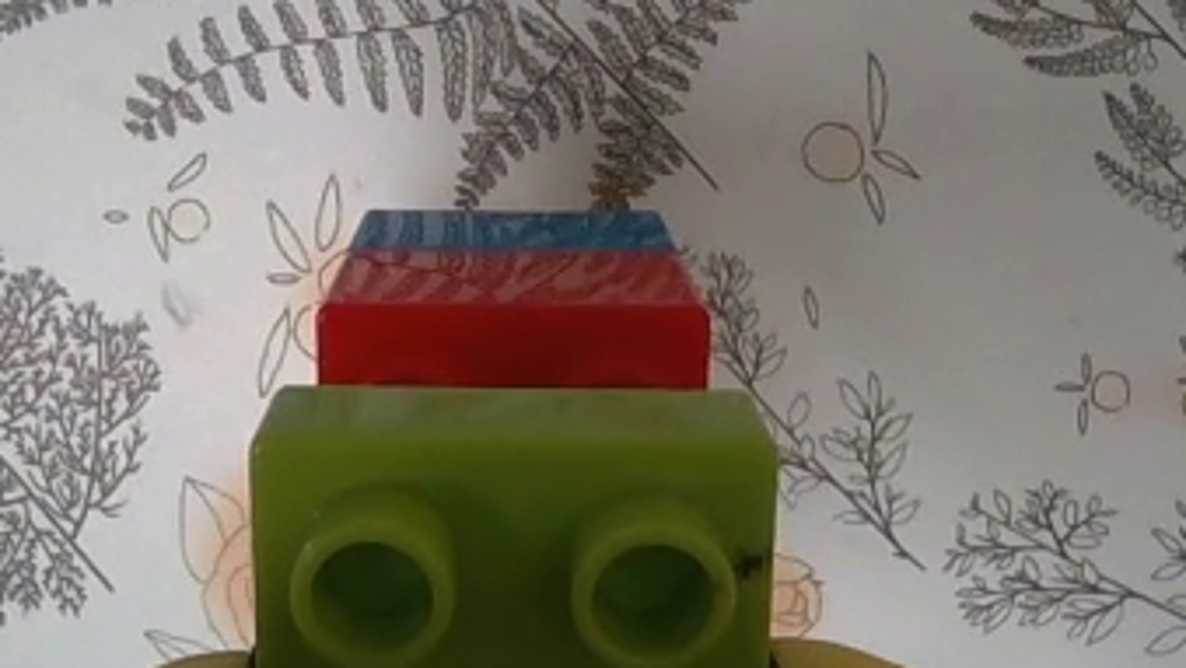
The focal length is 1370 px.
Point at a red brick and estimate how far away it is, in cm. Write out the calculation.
Position in the image: (516, 320)
Edge pixels: (320, 320), (708, 320)
Apparent size = 708 - 320 = 388 px
Actual size: about 3.0 cm
Depth = focal length * actual size / apparent size = 1370 * 3.0 / 388 = 10.6 cm
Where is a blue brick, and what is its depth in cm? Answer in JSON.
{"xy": [509, 225], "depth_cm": 13.9}
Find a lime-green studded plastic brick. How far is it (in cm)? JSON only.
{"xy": [516, 589], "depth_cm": 8.2}
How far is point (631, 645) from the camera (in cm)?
8.1
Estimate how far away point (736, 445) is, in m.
0.08
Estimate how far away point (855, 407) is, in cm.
19.0
